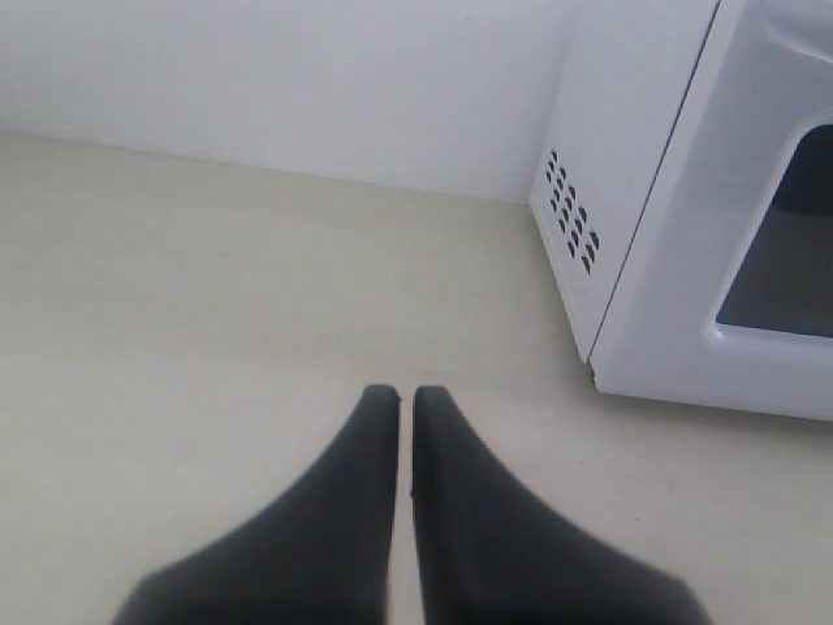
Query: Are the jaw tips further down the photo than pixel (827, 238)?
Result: Yes.
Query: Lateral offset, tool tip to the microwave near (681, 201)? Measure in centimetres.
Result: I need to move sideways to line up with the microwave near (681, 201), and the move is 13.5 cm right.
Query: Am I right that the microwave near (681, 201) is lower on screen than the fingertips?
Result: No.
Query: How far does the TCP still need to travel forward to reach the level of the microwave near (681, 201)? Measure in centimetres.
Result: Along the tool axis, the microwave near (681, 201) sits beyond the tool tip by 22.3 cm.
